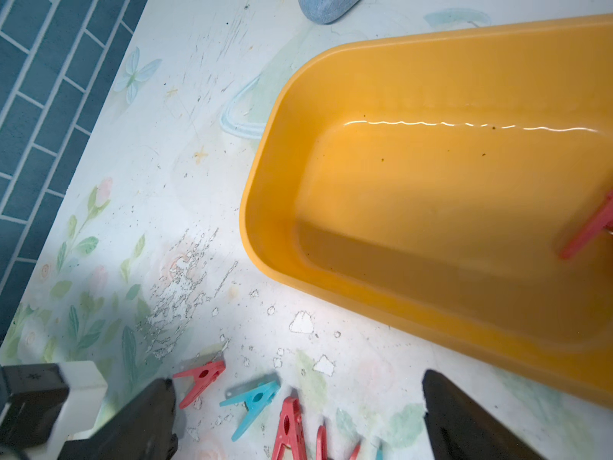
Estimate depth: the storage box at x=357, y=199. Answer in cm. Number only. 22.6
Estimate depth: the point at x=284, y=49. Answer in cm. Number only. 31.5
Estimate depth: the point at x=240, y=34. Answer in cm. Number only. 35.5
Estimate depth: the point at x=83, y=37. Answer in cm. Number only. 45.3
